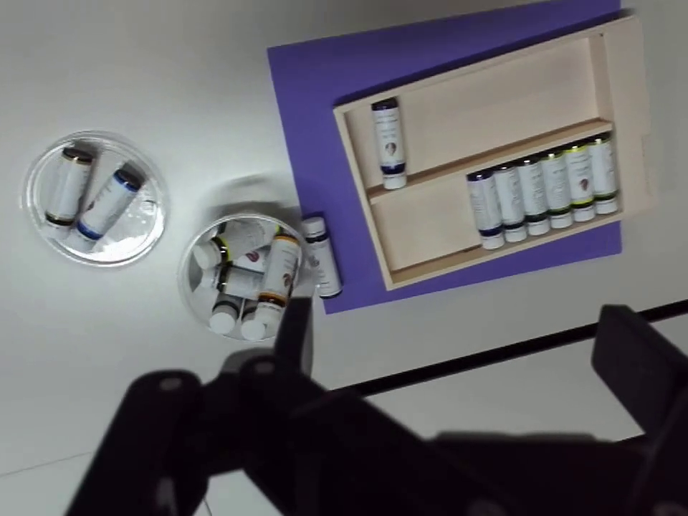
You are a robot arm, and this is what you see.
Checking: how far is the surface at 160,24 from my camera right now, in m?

The depth of the surface at 160,24 is 0.443m.

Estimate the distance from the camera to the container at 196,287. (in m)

The container at 196,287 lies at roughly 0.460m from the camera.

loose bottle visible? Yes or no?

Yes.

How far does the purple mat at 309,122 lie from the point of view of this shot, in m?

The purple mat at 309,122 is at a depth of 0.480m.

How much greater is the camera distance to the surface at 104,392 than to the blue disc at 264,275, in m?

No blue disc in view, so I can't say.

